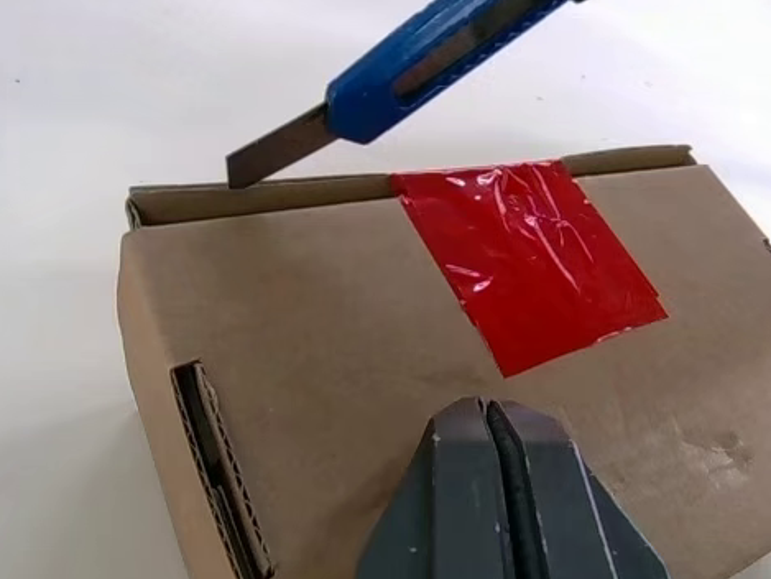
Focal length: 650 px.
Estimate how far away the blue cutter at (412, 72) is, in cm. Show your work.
Physical size: about 1.2 cm
Endpoints: (389, 37), (430, 98)
Size in pixels = sqrt((430 - 389)^2 + (98 - 37)^2) = 73 px
Distance from the camera = focal length * physical size / size in pixels = 650 * 1.2 / 73 = 10.7 cm
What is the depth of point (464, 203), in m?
0.138
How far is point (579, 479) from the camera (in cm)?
7.2
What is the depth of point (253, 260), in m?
0.111
